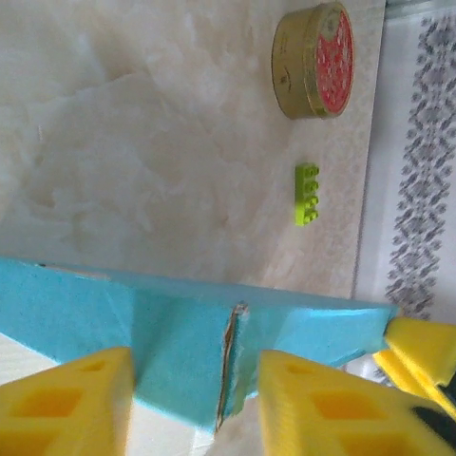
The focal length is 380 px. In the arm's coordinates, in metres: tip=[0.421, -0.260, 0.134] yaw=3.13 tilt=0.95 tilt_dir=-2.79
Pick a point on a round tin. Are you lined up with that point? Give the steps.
Round tin: at (313, 59)
Going straight down, the gripper lands at: (195, 367)
Gap right in the picture: about 0.245 m
Gap up in the picture: about 0.139 m
Picture right, in the arm's axes = (cos(yaw), sin(yaw)) = (cos(3.13), sin(3.13)) = (-1.000, 0.012)
Picture up, in the arm's axes = (-sin(yaw), cos(yaw)) = (-0.012, -1.000)
Move = gap right * picture right + gap up * picture up = 0.245 * (-1.000, 0.012) + 0.139 * (-0.012, -1.000) = (-0.247, -0.136) m
New position = tip + move = (0.421, -0.260) + (-0.247, -0.136) = (0.174, -0.396) m
Length of the move = sqrt((-0.247)^2 + (-0.136)^2) = 0.282 m
Lined up (within 0.02 m)? 0.282 >= 0.02, so no
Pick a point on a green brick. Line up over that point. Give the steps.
Green brick: at (307, 194)
Going straight down, the gripper lands at: (195, 367)
Gap right in the picture: about 0.320 m
Gap up in the picture: about 0.025 m
Picture right, in the arm's axes = (cos(yaw), sin(yaw)) = (cos(3.13), sin(3.13)) = (-1.000, 0.012)
Picture up, in the arm's axes = (-sin(yaw), cos(yaw)) = (-0.012, -1.000)
Move = gap right * picture right + gap up * picture up = 0.320 * (-1.000, 0.012) + 0.025 * (-0.012, -1.000) = (-0.320, -0.021) m
New position = tip + move = (0.421, -0.260) + (-0.320, -0.021) = (0.101, -0.281) m
Length of the move = sqrt((-0.320)^2 + (-0.021)^2) = 0.321 m
Lined up already (within 0.02 m)? 0.321 >= 0.02, so no
